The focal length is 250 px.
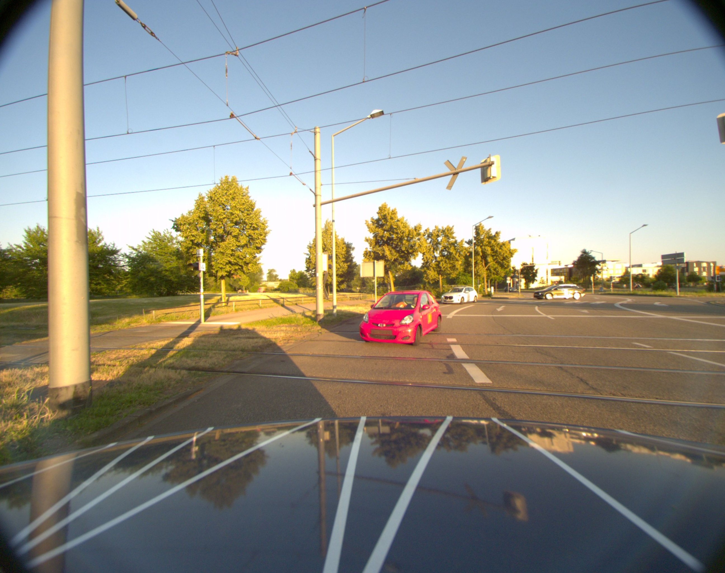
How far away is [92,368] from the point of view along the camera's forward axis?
19.2 ft

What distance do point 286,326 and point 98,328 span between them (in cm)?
901

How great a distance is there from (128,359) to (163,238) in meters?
40.4

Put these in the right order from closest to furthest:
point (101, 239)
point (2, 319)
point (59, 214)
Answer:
point (59, 214)
point (2, 319)
point (101, 239)

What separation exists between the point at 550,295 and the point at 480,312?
1756 cm

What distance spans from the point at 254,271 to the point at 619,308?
79.5 feet

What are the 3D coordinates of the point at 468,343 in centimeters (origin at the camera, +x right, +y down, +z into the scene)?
(298, 155, 724)

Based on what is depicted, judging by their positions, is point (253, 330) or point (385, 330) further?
point (253, 330)

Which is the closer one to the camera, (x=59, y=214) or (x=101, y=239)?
(x=59, y=214)

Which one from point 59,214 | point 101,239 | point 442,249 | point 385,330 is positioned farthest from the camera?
point 101,239

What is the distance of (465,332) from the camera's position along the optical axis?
8892 millimetres

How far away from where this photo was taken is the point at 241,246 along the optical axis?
709 inches

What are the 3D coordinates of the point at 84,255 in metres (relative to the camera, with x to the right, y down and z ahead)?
(-34.55, -4.20, 31.45)

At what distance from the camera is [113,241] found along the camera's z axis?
34074 millimetres

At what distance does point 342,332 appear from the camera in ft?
31.8

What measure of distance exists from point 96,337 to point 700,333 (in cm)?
2085

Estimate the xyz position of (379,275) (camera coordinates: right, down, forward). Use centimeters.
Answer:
(110, -103, 1855)

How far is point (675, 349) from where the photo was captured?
6002 mm

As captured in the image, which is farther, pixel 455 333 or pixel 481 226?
pixel 481 226

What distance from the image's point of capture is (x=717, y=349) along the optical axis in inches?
238

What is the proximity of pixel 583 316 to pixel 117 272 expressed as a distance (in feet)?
160

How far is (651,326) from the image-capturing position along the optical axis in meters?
9.21

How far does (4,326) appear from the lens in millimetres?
13143
